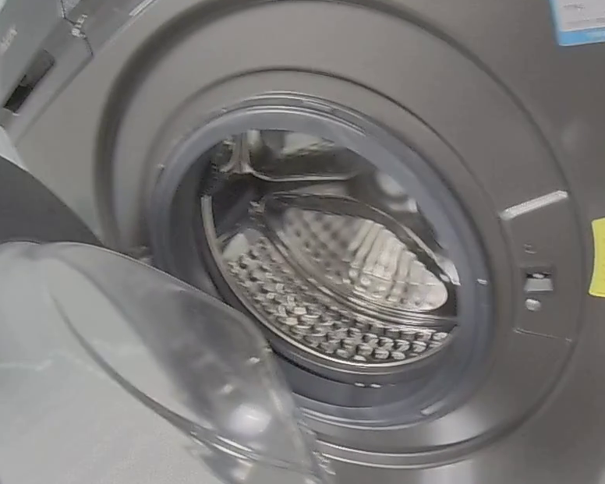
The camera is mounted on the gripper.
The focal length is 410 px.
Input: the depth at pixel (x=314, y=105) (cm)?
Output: roughly 26.4 cm
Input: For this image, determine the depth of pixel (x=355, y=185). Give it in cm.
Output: roughly 60.7 cm
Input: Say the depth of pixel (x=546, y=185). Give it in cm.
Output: roughly 21.1 cm
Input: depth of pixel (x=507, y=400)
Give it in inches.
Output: roughly 11.3 in
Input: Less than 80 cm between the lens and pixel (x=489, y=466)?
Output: yep
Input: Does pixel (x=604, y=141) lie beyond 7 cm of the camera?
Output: yep
